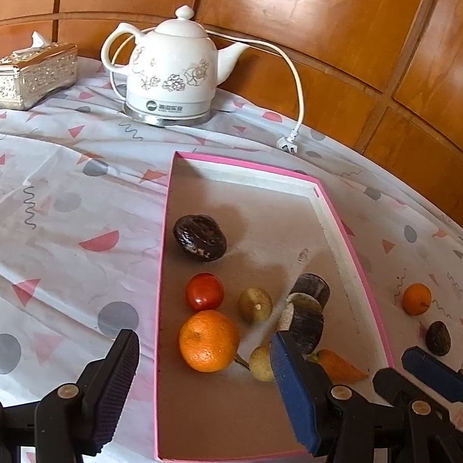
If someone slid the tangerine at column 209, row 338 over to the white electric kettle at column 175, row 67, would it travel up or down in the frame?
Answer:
up
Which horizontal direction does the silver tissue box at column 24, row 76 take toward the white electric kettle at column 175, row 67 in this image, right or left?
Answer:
right
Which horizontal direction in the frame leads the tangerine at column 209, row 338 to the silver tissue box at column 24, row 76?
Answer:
left
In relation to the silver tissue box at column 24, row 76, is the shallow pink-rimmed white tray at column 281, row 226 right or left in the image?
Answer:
right
